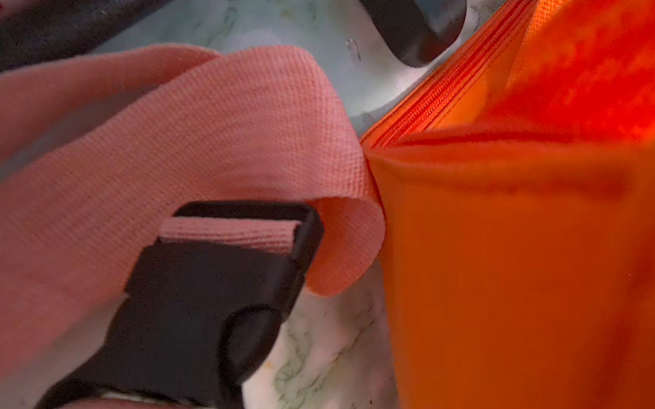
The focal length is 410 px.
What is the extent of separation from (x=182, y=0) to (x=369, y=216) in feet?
0.304

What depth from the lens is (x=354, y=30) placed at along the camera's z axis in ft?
0.565

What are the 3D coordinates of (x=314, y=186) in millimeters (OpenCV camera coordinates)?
(-2, -4, 104)

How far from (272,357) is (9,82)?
9.5 centimetres

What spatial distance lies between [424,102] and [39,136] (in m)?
0.124

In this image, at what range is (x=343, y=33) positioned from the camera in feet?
0.559

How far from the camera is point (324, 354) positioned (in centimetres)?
15.2

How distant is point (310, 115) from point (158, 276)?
0.048m

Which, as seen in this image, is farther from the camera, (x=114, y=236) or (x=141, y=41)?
(x=141, y=41)

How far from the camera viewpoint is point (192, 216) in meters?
0.105

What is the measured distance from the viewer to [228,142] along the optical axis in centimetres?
10.9

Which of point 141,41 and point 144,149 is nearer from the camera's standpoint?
point 144,149

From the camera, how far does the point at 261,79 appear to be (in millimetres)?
108

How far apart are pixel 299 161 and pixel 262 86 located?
1.9 cm

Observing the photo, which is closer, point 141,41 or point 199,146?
point 199,146

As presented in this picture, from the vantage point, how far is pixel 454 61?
0.595 feet

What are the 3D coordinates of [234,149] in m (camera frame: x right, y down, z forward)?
(-0.021, -0.012, 0.108)

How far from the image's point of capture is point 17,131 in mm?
114

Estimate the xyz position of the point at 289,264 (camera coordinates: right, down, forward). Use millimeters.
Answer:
(-7, 12, 92)

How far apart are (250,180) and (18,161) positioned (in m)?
0.056

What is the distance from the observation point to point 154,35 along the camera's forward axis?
0.473 feet
